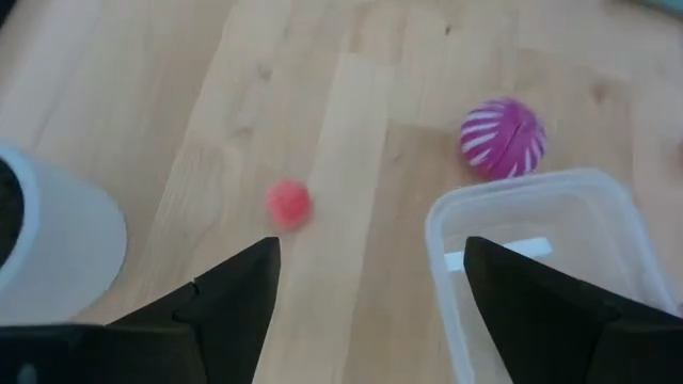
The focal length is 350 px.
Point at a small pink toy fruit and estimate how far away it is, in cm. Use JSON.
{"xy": [504, 132], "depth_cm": 21.7}
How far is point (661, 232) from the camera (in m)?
0.246
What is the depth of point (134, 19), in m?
0.267
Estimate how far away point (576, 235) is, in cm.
23.3
